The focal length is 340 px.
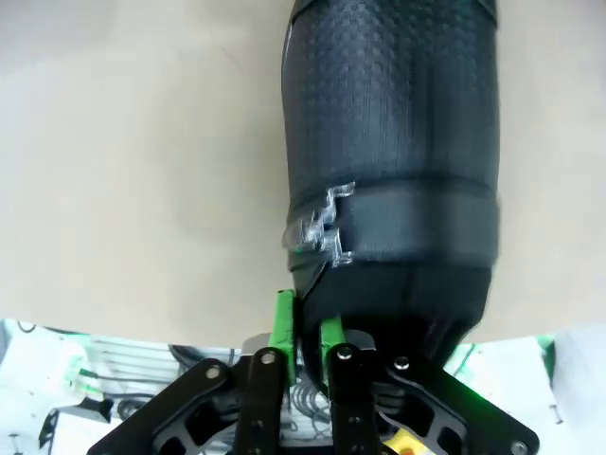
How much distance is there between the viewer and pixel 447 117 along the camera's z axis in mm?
101

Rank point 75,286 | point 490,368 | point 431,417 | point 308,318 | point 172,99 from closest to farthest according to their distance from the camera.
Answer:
point 431,417
point 308,318
point 172,99
point 75,286
point 490,368

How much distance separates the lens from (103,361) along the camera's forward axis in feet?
1.723

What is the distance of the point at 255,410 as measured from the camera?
0.265 ft

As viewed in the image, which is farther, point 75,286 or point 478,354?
point 478,354

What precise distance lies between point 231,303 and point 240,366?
137 millimetres

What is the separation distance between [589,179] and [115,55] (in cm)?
30.4

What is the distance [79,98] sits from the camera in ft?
0.495

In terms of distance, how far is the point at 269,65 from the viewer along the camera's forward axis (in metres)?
0.149

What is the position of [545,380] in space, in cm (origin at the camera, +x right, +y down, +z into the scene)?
(37.7, 22.5, 40.5)

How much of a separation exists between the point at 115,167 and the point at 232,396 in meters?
0.149

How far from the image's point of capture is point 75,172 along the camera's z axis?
0.578ft

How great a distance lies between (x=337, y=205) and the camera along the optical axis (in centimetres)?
10.8

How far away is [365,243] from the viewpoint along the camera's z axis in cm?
10.5

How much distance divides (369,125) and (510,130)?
0.117 meters

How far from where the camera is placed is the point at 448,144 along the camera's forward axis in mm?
102

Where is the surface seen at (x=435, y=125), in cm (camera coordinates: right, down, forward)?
(4.2, -3.5, 10.1)

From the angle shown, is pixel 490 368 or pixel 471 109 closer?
pixel 471 109

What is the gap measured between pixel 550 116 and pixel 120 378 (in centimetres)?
71.9

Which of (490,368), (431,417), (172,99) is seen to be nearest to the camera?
(431,417)

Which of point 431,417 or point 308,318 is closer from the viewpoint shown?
point 431,417

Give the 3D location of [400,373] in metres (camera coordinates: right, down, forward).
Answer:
(0.029, 0.041, 0.094)

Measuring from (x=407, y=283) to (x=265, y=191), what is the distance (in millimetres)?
106
